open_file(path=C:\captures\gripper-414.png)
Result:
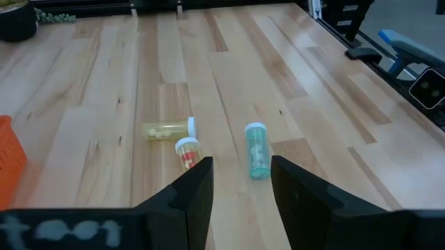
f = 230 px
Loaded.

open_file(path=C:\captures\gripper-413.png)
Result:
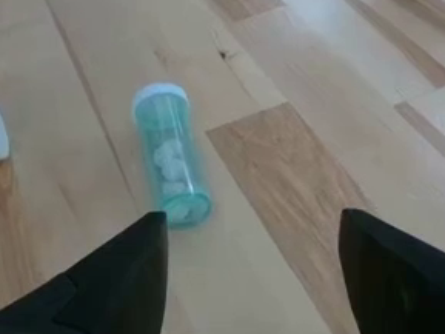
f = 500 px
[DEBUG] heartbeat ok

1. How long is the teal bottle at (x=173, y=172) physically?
Maybe 6.5 cm.
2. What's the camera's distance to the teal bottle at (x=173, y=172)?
Depth: 20.7 cm.
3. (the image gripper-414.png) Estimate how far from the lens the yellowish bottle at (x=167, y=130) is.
Its depth is about 27.9 cm.
